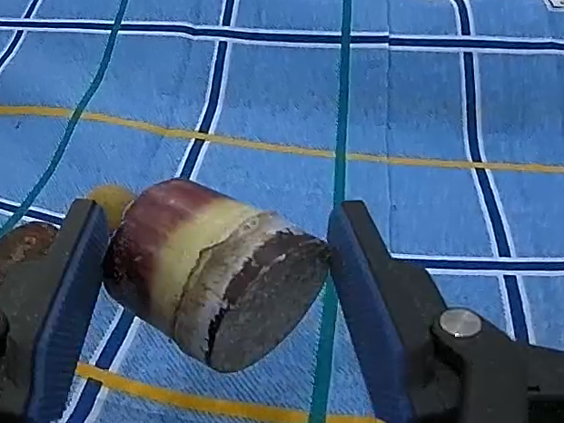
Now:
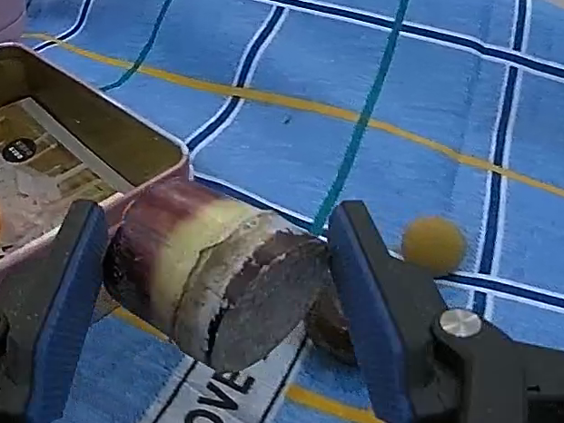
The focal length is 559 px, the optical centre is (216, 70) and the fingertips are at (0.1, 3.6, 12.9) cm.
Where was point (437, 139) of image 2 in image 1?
[145, 119]
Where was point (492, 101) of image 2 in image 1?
[203, 75]
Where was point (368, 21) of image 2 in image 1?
[91, 27]
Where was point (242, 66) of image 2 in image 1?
out of view
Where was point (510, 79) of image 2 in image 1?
[220, 52]
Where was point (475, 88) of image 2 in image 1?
[187, 67]
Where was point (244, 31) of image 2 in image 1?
out of view
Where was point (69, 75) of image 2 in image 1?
out of view
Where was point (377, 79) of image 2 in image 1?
[96, 76]
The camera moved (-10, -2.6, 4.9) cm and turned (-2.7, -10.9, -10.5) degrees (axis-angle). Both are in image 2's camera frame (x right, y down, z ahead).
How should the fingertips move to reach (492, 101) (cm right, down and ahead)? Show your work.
In image 1: (203, 75)
Lens distortion: too large to triangulate
Depth by eye ≈ 29.4 cm
Right of the camera ≈ 15.9 cm
Down from the camera ≈ 1.8 cm
Offset = (right, down, depth) - fingertips = (15.9, 1.8, 29.4) - (0.1, 3.6, 12.9) = (15.8, -1.8, 16.5) cm
Between the fingers? no
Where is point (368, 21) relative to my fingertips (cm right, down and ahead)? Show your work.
In image 1: (91, 27)
Lens distortion: small
Corrected for the turn = (91, 27) rotated by (2.7, 10.9, 10.5) degrees = (210, -10)
Shift in x = 210 - 368 = -158 px
Pixels from centre = 210 - 216 = -6 px
Depth = (focal length × move right - pixels from centre × move ahead) / shift = (559 × (-10) - (-6) × 4.9) / (-158) = (-5590 - (-29.4)) / (-158) = -5560.6 / (-158) = 35.2 cm
Right of the camera ≈ 9.9 cm
Down from the camera ≈ -3.2 cm
Offset = (right, down, depth) - fingertips = (9.9, -3.2, 35.2) - (0.1, 3.6, 12.9) = (9.8, -6.8, 22.3) cm
Between the fingers? no
